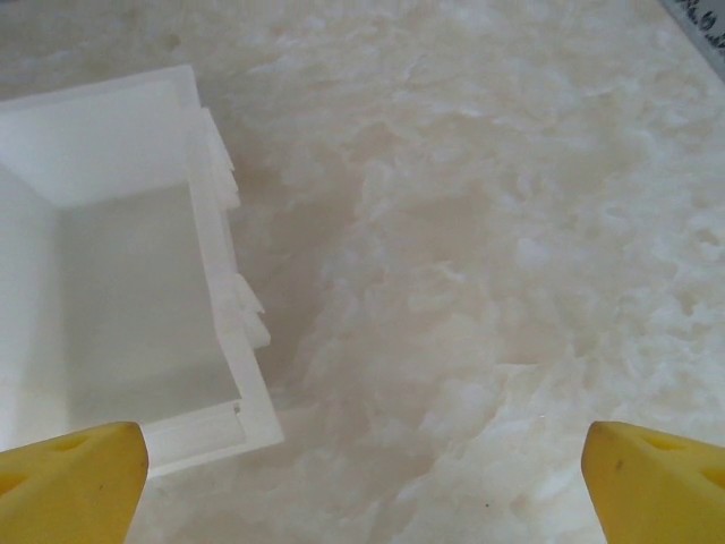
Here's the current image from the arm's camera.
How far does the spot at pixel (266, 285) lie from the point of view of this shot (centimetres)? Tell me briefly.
25.9cm from the camera.
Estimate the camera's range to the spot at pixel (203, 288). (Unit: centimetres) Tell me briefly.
25.5cm from the camera.
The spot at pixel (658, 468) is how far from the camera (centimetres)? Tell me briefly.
It's roughly 7.2cm from the lens.
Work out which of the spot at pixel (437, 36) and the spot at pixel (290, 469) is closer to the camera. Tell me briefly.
The spot at pixel (290, 469) is nearer.
